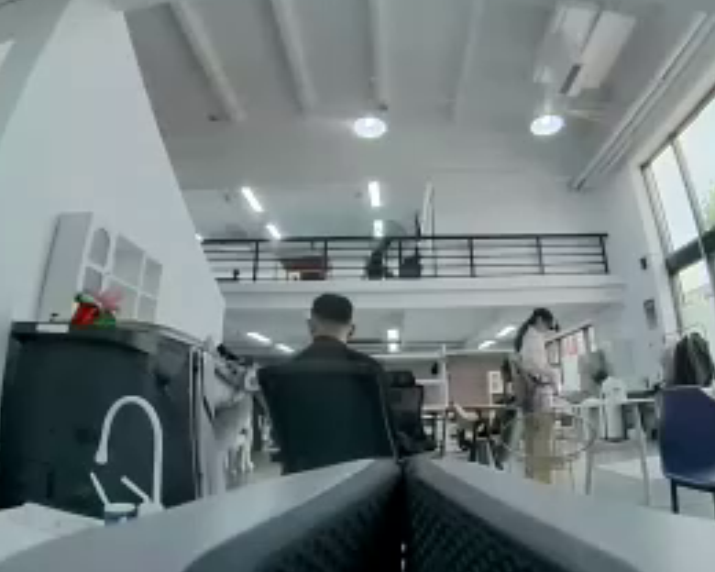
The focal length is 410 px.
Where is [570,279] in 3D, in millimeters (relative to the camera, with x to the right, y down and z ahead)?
(3791, -93, 6860)

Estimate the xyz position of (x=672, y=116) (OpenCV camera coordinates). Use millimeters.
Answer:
(4840, -2599, 5089)

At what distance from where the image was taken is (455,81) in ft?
21.438

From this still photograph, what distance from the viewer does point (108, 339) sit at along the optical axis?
1.223 m

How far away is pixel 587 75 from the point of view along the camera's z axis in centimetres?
560.9

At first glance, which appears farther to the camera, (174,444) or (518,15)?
(518,15)

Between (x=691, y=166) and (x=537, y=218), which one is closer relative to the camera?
(x=691, y=166)

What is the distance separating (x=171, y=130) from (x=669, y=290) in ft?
30.862

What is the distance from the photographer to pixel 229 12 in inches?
209.01

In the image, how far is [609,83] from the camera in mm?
5841

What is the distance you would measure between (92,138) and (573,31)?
19.586 ft

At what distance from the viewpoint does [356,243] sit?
24.600ft

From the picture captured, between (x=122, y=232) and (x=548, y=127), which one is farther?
(x=548, y=127)

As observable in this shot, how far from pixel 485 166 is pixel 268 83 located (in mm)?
4193

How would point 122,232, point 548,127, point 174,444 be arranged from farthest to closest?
point 548,127, point 122,232, point 174,444

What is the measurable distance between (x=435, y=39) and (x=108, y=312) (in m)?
6.217

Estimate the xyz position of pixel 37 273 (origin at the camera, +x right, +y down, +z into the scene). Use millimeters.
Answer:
(-2035, -53, 2343)

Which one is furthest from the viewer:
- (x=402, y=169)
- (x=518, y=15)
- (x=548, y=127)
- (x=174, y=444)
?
(x=402, y=169)

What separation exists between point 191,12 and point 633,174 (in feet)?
25.016

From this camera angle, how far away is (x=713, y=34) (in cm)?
376.0

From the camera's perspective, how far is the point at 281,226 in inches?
300.36

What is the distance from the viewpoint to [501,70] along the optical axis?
6.131 meters

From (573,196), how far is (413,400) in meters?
5.455
